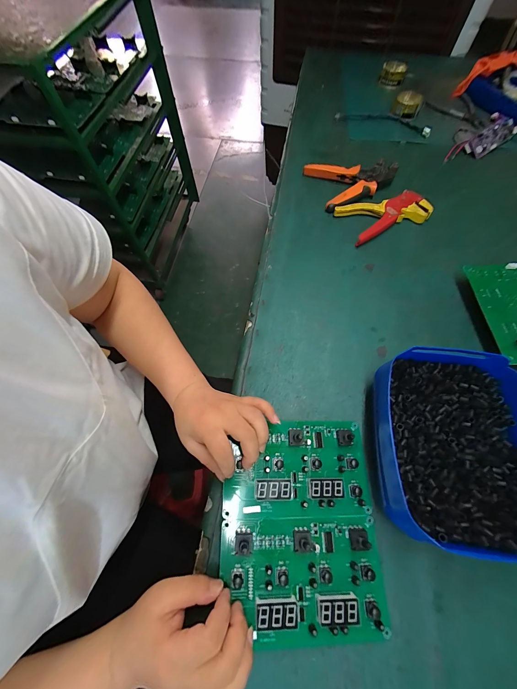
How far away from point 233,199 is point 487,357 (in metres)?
1.734

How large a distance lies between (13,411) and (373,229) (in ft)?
1.693

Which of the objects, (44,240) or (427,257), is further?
(427,257)

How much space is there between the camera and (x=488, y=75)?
0.688 meters

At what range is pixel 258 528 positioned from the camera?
0.902 ft

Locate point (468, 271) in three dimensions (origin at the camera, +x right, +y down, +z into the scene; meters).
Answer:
(0.333, -0.115, 0.414)

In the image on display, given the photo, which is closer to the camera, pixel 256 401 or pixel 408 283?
pixel 256 401

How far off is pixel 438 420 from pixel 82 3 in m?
1.382

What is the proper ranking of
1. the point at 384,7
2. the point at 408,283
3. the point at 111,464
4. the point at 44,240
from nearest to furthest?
the point at 44,240 → the point at 111,464 → the point at 408,283 → the point at 384,7

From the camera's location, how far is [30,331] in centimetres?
17.1

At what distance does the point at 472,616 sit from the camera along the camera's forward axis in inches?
10.41

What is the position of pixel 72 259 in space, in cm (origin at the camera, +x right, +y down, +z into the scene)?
(-16.2, -7.4, 22.8)

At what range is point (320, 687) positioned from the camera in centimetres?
24.2

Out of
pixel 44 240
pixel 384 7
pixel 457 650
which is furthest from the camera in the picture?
pixel 384 7

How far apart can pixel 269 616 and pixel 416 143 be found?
0.880 m

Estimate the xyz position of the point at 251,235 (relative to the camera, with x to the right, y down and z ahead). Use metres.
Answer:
(-0.043, -0.662, 1.594)

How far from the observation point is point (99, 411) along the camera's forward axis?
20.4 centimetres

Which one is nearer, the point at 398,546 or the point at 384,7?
the point at 398,546

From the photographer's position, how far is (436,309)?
42.5 cm

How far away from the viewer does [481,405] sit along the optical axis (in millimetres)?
303

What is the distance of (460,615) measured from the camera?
26.4 centimetres

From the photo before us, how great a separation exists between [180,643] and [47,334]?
0.260 metres

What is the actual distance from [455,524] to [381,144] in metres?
0.746
